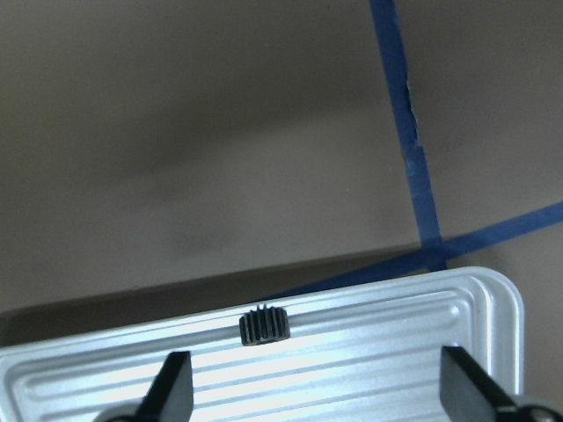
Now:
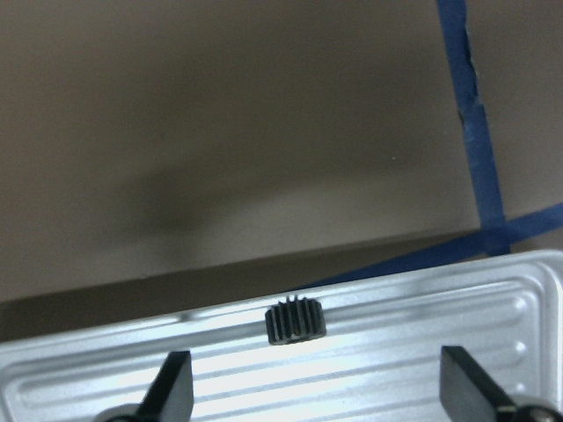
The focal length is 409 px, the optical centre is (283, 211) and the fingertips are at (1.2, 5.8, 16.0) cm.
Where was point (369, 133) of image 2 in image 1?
[327, 168]
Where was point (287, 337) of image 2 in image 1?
[257, 340]
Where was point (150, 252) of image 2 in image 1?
[142, 267]
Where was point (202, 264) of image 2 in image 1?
[186, 277]
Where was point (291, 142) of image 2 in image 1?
[264, 174]
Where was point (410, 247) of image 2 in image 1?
[362, 263]
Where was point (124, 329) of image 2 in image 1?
[119, 333]
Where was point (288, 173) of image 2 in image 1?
[260, 200]
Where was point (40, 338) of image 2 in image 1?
[47, 341]
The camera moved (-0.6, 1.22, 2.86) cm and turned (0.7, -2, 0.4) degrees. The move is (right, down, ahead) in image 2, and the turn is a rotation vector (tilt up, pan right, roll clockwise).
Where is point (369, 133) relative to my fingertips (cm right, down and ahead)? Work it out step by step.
In image 1: (327, 168)
Lens distortion: small
Without the rotation = (327, 168) rotated by (-0.7, 2, -0.4) degrees = (341, 173)
Shift in y = 173 - 133 = 40 px
Pixels from centre = 173 - 211 = -38 px
Depth = (focal length * move down - pixels from centre * move ahead) / shift = (409 * 1.22 - (-38) * 2.86) / 40 = (498.98 - (-108.68)) / 40 = 607.66 / 40 = 15.2 cm
Right of the camera = (x - centre x) * depth / focal length = (369 - 283) * 15.2 / 409 = 3.2 cm
Down from the camera = (y - centre y) * depth / focal length = (133 - 211) * 15.2 / 409 = -2.9 cm
Offset = (right, down, depth) - fingertips = (3.2, -2.9, 15.2) - (1.2, 5.8, 16.0) = (2.0, -8.7, -0.8) cm
Between the fingers? no
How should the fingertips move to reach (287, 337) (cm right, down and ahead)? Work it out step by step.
In image 1: (257, 340)
Lens distortion: small
Without the rotation = (257, 340) rotated by (-0.7, 2, -0.4) degrees = (272, 345)
Shift in x = 272 - 287 = -15 px
Pixels from centre = 272 - 283 = -11 px
Depth = (focal length * move right - pixels from centre * move ahead) / shift = (409 * (-0.6) - (-11) * 2.86) / (-15) = (-245.4 - (-31.46)) / (-15) = -213.94 / (-15) = 14.3 cm
Right of the camera = (x - centre x) * depth / focal length = (287 - 283) * 14.3 / 409 = 0.1 cm
Down from the camera = (y - centre y) * depth / focal length = (337 - 211) * 14.3 / 409 = 4.4 cm
Offset = (right, down, depth) - fingertips = (0.1, 4.4, 14.3) - (1.2, 5.8, 16.0) = (-1.1, -1.4, -1.7) cm
Between the fingers? maybe
